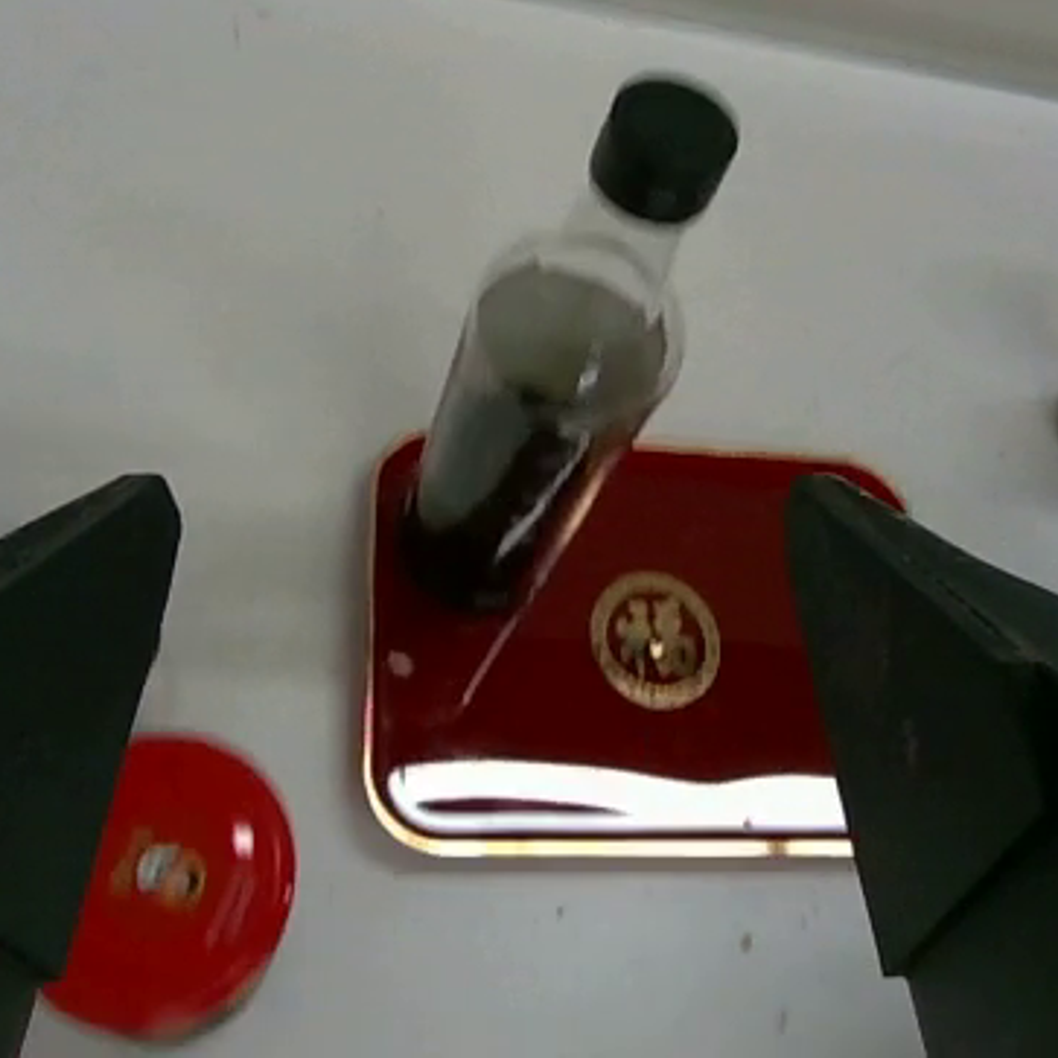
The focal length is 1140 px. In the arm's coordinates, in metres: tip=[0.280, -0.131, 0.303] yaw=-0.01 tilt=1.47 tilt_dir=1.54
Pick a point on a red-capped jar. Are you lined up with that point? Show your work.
Red-capped jar: pixel (179, 928)
Going straight down, the gripper lands at: (293, 884)
Offset right in the image: about -0.034 m
Offset up in the image: about -0.031 m
Image right, in the arm's axes = (cos(yaw), sin(yaw)) = (cos(-0.01), sin(-0.01)) = (1.000, -0.010)
Image up, in the arm's axes = (-sin(yaw), cos(yaw)) = (0.010, 1.000)
Move = offset right * image right + offset up * image up = -0.034 * (1.000, -0.010) + (-0.031) * (0.010, 1.000) = (-0.034, -0.031) m
Goal = tip + move = (0.280, -0.131) + (-0.034, -0.031) = (0.246, -0.162) m
Distance to move = sqrt((-0.034)^2 + (-0.031)^2) = 0.046 m
Lined up (within 0.02 m)? 0.046 >= 0.02, so no
